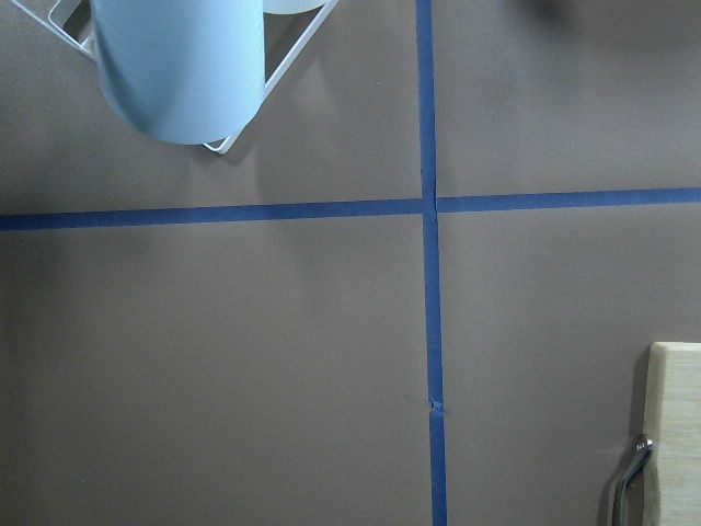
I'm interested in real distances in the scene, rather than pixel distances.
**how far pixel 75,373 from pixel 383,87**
10.7 in

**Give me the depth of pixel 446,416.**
13.4 in

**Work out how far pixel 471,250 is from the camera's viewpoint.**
13.1 in

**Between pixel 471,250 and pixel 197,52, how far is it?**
8.1 in

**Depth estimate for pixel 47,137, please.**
12.6 in

